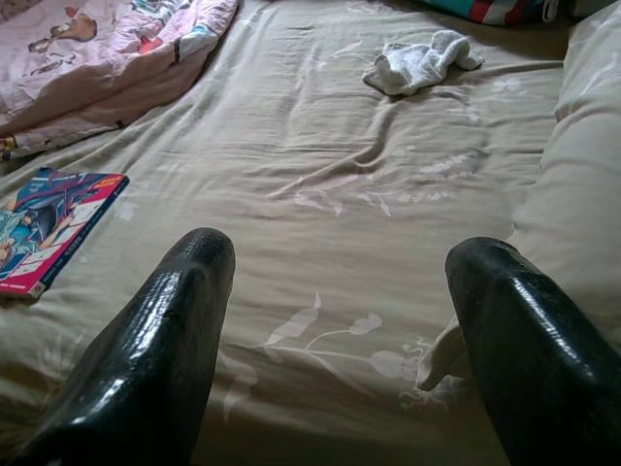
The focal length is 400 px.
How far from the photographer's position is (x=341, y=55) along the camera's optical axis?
2.466ft

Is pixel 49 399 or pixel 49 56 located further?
pixel 49 56

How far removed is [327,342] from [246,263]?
135 millimetres

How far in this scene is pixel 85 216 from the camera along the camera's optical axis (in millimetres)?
519

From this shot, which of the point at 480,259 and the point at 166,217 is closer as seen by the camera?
the point at 480,259

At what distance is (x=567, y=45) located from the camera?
634 mm

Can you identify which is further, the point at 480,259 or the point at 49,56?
the point at 49,56

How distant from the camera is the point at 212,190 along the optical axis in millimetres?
538

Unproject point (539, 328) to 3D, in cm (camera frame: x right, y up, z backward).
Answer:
(3.8, -1.6, -6.5)

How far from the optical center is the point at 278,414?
1.134ft

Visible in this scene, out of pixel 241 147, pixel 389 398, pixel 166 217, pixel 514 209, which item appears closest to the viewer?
pixel 389 398

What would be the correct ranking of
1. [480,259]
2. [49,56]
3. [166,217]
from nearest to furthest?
1. [480,259]
2. [166,217]
3. [49,56]

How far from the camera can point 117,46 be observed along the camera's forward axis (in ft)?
2.717

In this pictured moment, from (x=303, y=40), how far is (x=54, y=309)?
0.676 meters

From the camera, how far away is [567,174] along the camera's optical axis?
32.9 cm

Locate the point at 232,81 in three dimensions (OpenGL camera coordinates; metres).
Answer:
(-0.148, 0.290, -0.744)

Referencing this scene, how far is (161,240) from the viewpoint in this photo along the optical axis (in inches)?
19.06

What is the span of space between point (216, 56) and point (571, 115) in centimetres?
66.2

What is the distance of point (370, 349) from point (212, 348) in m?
0.280

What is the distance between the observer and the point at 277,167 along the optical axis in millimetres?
554

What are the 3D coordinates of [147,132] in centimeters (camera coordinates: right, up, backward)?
(-27.3, 17.0, -65.6)

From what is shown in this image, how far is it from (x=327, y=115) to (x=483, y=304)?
583 mm

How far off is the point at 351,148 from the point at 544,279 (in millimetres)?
504
